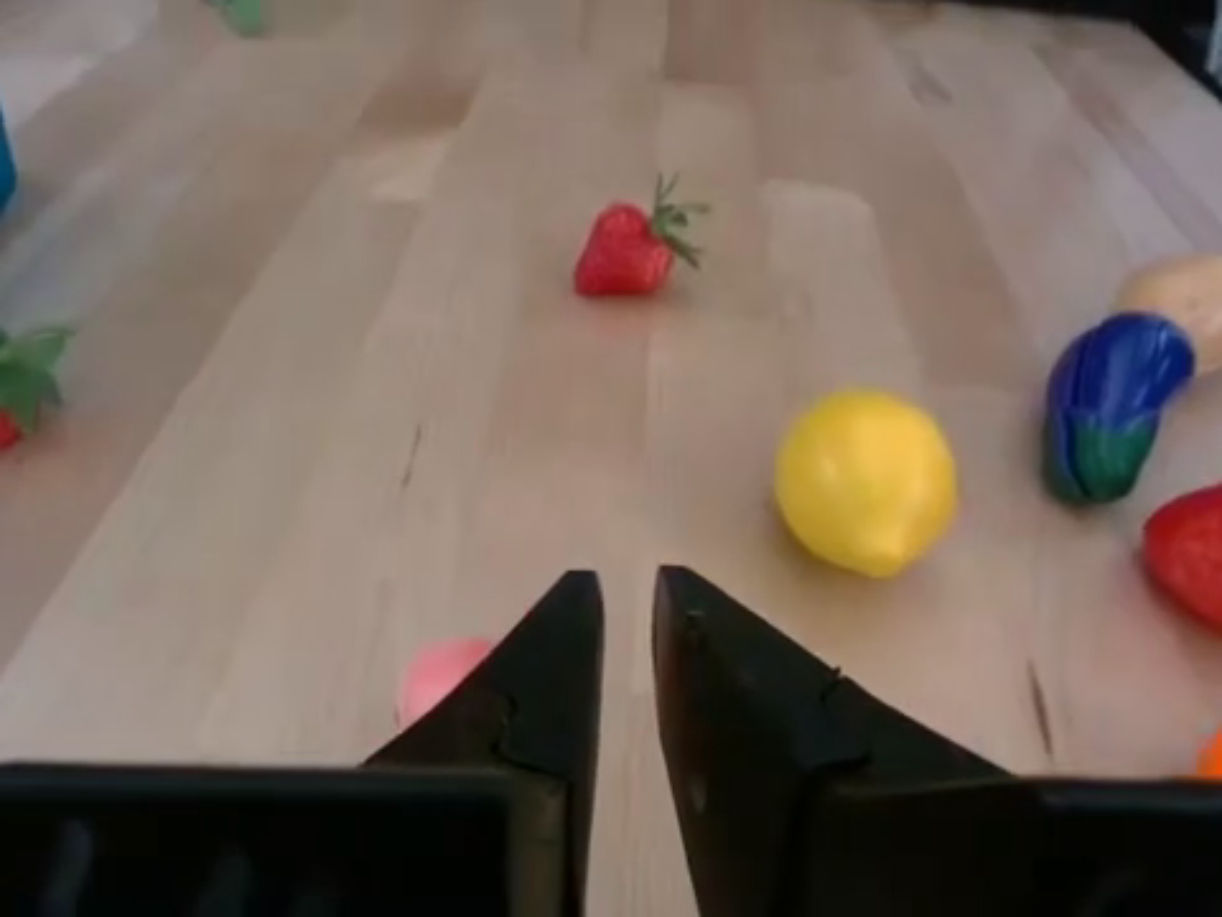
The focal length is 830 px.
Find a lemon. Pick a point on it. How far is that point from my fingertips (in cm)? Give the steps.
Where the fingertips would meet: pixel (608, 610), depth ≈ 11.0 cm
Lemon: pixel (866, 459), depth ≈ 19.6 cm
Ahead = object depth - fingertip depth = 19.6 - 11.0 = 8.6 cm
Right of the fingertips ≈ 7.0 cm
Down from the fingertips ≈ -2.1 cm
Distance = √(ahead² + right² + down²) = √(8.6² + 7.0² + (-2.1)²) = 11.3 cm
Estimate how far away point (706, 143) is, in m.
0.392
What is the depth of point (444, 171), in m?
0.353
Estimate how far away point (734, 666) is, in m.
0.076
